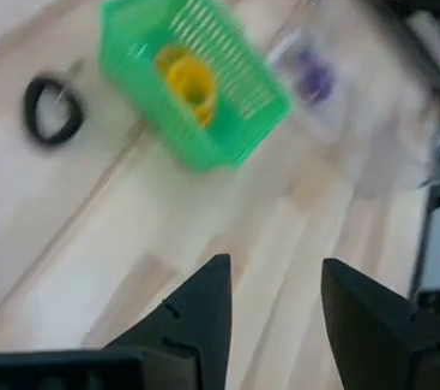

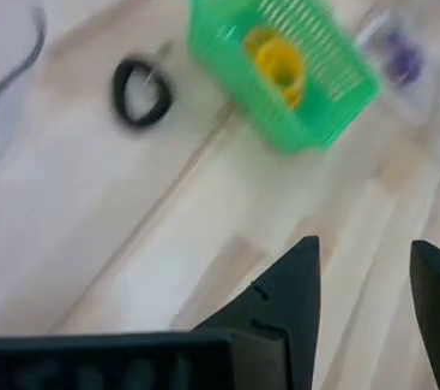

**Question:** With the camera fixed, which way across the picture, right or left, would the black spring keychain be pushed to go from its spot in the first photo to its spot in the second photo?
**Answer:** Right

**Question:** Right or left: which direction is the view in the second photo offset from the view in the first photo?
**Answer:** Left

